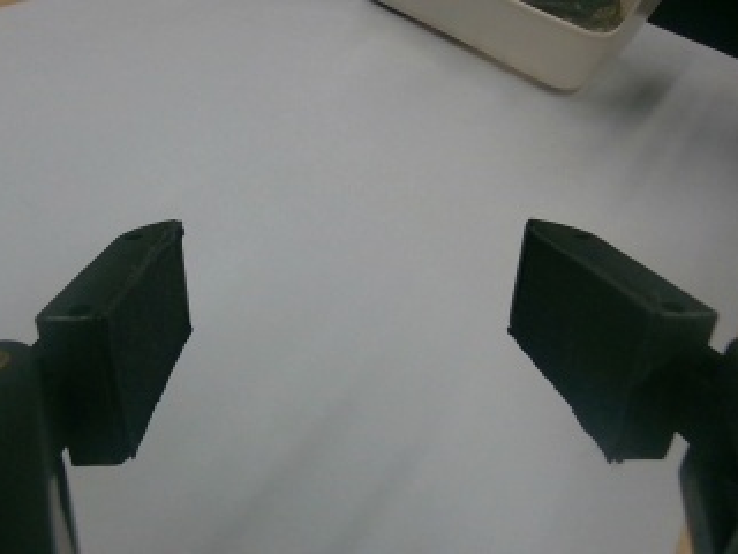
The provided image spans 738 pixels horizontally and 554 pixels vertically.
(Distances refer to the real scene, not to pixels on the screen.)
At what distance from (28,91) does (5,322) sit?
0.18 meters

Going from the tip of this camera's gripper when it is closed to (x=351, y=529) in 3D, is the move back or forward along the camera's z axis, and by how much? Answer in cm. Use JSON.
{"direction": "forward", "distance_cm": 6.7}

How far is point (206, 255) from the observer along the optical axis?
238 millimetres

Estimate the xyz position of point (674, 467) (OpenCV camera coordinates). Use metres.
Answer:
(0.127, 0.080, 0.221)

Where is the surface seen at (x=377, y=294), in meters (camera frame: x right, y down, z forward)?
(0.003, 0.008, 0.246)

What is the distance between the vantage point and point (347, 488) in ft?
0.60

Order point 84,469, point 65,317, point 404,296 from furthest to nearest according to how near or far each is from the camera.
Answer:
point 404,296
point 84,469
point 65,317

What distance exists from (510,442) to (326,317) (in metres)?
0.09

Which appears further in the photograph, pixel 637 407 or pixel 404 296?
pixel 404 296

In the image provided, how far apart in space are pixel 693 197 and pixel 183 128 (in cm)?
33.9

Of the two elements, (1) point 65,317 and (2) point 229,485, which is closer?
(1) point 65,317

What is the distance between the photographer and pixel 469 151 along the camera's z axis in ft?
1.11

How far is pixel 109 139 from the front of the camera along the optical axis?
0.904ft

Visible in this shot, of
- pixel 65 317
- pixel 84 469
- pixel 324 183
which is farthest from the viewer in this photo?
pixel 324 183

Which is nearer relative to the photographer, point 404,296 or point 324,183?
point 404,296

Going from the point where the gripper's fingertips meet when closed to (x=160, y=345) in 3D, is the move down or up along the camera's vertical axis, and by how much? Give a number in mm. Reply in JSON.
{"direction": "down", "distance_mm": 17}

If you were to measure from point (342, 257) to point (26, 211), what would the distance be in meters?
0.16

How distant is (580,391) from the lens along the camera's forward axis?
0.09m

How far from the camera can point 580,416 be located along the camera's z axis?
9.3 cm

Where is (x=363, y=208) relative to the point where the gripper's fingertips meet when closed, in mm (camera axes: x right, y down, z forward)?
(2, -34, 175)

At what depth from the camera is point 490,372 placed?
23.1 cm

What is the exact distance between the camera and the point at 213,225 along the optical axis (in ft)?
0.82

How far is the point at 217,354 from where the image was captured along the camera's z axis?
205 millimetres

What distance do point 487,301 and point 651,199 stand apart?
16.5 cm

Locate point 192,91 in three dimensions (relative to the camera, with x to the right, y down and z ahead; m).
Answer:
(-0.117, -0.123, 0.321)

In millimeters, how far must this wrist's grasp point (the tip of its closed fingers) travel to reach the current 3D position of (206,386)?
116

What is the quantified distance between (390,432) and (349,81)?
26.4 centimetres
